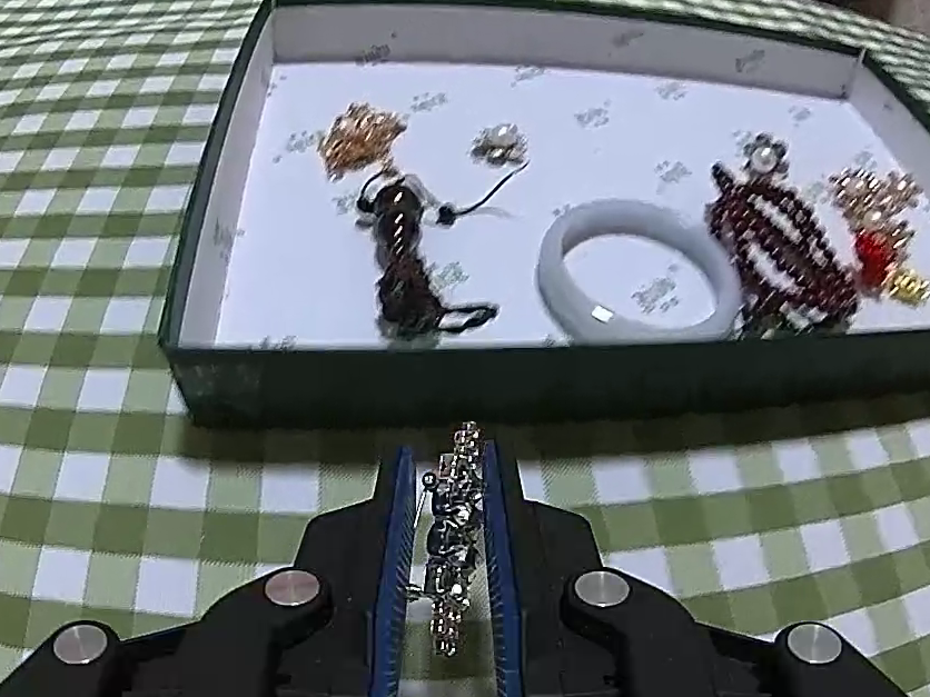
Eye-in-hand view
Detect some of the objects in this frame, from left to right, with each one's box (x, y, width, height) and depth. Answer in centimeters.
- gold brooch: [318, 102, 89, 78]; 25.8 cm
- silver pearl earring: [471, 123, 56, 44]; 26.8 cm
- white jade bangle: [537, 199, 205, 143]; 20.5 cm
- dark red bead bracelet: [708, 163, 151, 164]; 22.3 cm
- silver pearl earring: [743, 133, 47, 45]; 27.0 cm

